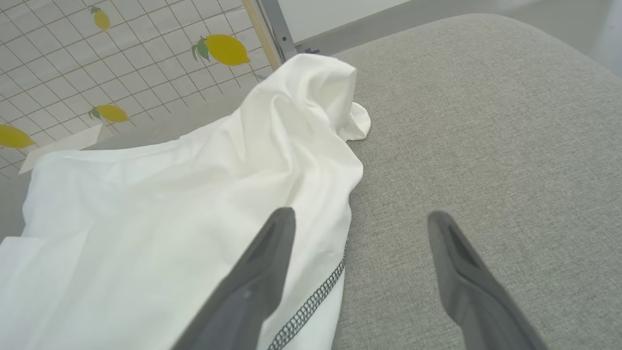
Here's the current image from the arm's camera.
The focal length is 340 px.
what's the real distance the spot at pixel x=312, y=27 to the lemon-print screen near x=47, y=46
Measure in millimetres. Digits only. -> 609
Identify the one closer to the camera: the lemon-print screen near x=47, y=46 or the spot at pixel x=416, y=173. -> spot at pixel x=416, y=173
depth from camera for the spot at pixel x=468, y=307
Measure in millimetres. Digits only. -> 73
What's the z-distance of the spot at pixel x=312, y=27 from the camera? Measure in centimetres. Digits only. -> 97.1
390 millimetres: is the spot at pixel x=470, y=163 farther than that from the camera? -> No
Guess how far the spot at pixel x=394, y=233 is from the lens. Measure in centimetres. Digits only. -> 20.9
